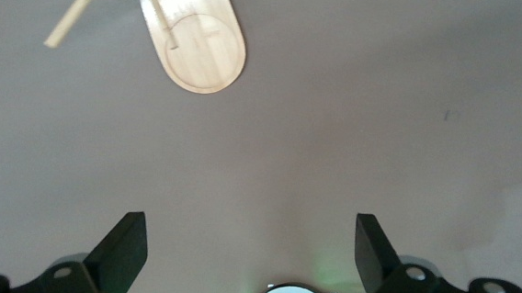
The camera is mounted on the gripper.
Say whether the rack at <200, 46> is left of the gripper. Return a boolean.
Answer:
true
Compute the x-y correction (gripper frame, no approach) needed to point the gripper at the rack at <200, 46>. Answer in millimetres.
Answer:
106 millimetres left, then 112 millimetres up
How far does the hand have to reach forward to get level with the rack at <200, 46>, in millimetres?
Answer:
415 millimetres
